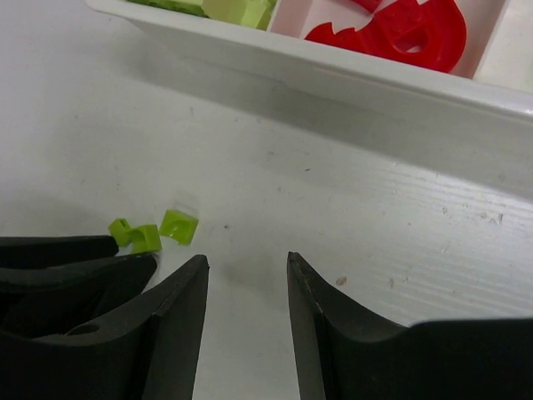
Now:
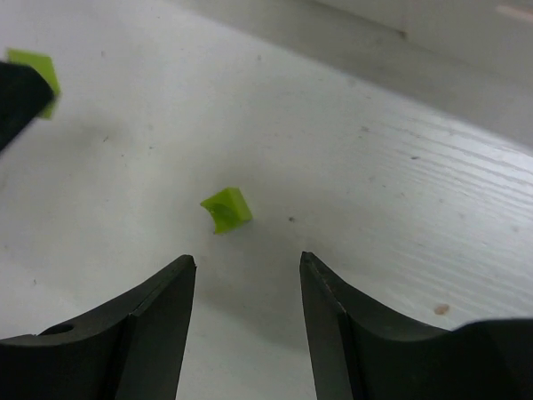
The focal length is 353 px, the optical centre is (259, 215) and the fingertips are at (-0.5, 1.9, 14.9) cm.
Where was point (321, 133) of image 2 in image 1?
[240, 159]
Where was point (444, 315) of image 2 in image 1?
[343, 285]
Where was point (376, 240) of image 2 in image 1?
[289, 235]
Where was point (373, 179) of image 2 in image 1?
[280, 189]
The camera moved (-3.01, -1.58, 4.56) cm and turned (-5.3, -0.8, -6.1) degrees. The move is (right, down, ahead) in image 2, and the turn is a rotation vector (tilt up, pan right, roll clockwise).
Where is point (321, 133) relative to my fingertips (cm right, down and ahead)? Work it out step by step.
Match in image 1: (240, 159)
Lens distortion: small
Corrected for the turn = (240, 159) rotated by (5.3, 0.8, 6.1) degrees = (253, 124)
Shift in x = 253 - 321 = -68 px
Pixels from centre = 253 - 259 = -6 px
Depth = (focal length × move right - pixels from centre × move ahead) / shift = (353 × (-3.01) - (-6) × 4.56) / (-68) = (-1062.53 - (-27.36)) / (-68) = -1035.17 / (-68) = 15.2 cm
Right of the camera = (x - centre x) × depth / focal length = (321 - 259) × 15.2 / 353 = 2.7 cm
Down from the camera = (y - centre y) × depth / focal length = (133 - 215) × 15.2 / 353 = -3.5 cm
Offset = (right, down, depth) - fingertips = (2.7, -3.5, 15.2) - (-0.5, 1.9, 14.9) = (3.2, -5.4, 0.3) cm
Between the fingers? no
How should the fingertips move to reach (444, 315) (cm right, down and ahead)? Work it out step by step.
Match in image 1: (343, 285)
Lens distortion: small
Corrected for the turn = (343, 285) rotated by (5.3, 0.8, 6.1) degrees = (341, 260)
Shift in x = 341 - 444 = -103 px
Pixels from centre = 341 - 259 = 82 px
Depth = (focal length × move right - pixels from centre × move ahead) / shift = (353 × (-3.01) - 82 × 4.56) / (-103) = (-1062.53 - 373.92) / (-103) = -1436.45 / (-103) = 13.9 cm
Right of the camera = (x - centre x) × depth / focal length = (444 - 259) × 13.9 / 353 = 7.3 cm
Down from the camera = (y - centre y) × depth / focal length = (315 - 215) × 13.9 / 353 = 3.9 cm
Offset = (right, down, depth) - fingertips = (7.3, 3.9, 13.9) - (-0.5, 1.9, 14.9) = (7.8, 2.0, -1.0) cm
Between the fingers? no
